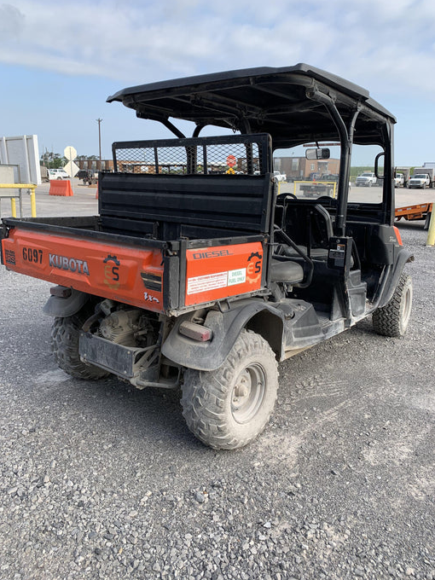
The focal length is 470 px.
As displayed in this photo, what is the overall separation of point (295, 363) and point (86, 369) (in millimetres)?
1955

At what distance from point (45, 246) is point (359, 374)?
2.95 meters

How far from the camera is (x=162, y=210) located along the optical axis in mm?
3797

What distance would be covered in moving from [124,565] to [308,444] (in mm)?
1471

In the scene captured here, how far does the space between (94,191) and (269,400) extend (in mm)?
33479

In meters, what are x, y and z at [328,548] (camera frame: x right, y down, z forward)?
(0.54, 1.25, 2.29)

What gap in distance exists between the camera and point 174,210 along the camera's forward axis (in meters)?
3.73

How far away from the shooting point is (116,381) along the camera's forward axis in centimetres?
409

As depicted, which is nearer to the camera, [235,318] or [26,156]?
[235,318]

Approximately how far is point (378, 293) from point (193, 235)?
2.08 metres

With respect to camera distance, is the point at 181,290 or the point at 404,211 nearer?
the point at 181,290

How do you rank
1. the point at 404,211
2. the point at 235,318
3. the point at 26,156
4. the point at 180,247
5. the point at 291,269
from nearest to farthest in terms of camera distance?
1. the point at 180,247
2. the point at 235,318
3. the point at 291,269
4. the point at 26,156
5. the point at 404,211

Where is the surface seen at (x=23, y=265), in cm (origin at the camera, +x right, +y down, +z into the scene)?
(-141, -18, 343)

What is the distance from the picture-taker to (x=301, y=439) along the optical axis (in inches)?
128

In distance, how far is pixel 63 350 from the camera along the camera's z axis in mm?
3812

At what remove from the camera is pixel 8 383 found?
3894mm

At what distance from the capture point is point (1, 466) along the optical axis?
2838 millimetres

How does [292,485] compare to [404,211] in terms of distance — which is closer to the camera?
[292,485]

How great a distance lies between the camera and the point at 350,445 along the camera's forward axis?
319cm

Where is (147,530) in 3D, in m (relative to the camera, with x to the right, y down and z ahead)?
(-0.35, 1.20, 2.38)

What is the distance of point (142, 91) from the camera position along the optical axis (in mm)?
3595

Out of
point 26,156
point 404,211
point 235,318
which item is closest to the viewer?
point 235,318

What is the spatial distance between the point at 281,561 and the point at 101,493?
3.44 feet
